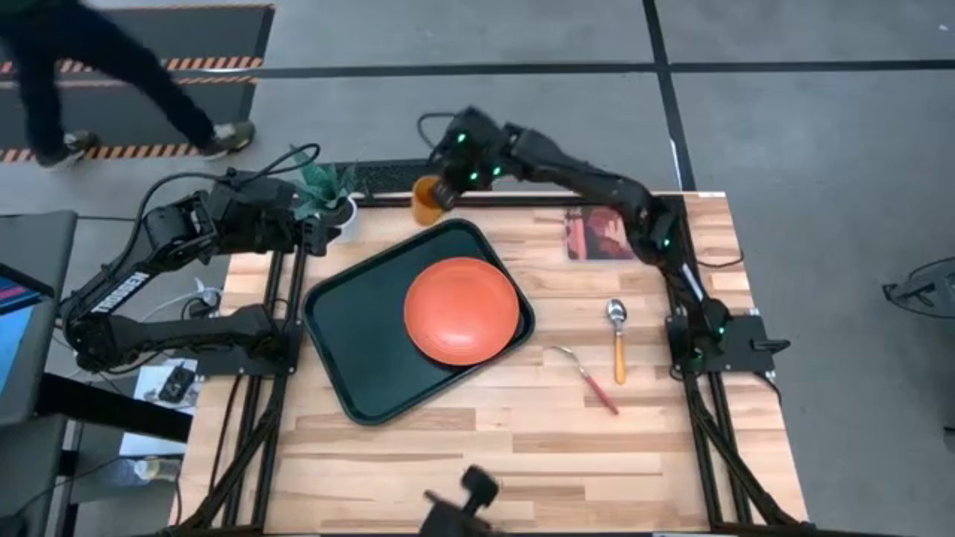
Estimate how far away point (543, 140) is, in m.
0.769
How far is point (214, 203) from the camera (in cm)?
61.8
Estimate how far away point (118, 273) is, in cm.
62.7
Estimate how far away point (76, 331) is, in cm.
64.9
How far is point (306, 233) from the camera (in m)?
0.708
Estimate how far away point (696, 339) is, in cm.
92.7
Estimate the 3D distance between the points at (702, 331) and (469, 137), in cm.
57.1
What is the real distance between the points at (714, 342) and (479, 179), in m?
0.544
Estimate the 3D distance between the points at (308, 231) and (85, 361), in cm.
36.7
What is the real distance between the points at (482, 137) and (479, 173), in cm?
8.1
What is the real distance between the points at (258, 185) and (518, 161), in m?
0.384
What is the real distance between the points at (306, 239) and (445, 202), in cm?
26.3
